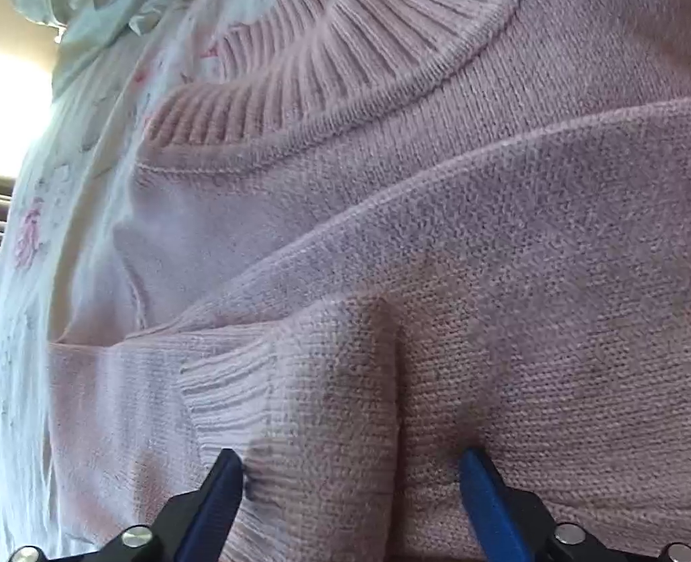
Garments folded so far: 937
Distance, the ribbed collar seen at (351, 24) to the point at (649, 360)? I need it in centimetres. Just the number.
14.7

The point at (303, 62) and the point at (433, 29): which of them is farther from the lens?
point at (303, 62)

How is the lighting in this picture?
Bright light comes in at the upper left and washes out that corner, while the rest is softly lit.

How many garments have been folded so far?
So far, 937 garments have been folded.

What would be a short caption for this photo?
Pink knit sweater on floral fabric

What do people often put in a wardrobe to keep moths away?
Mothballs or cedar blocks

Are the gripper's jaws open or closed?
Open

Now determine: the ribbed collar seen at (351, 24) or the point at (647, 164), which is farther from the camera?
ribbed collar seen at (351, 24)

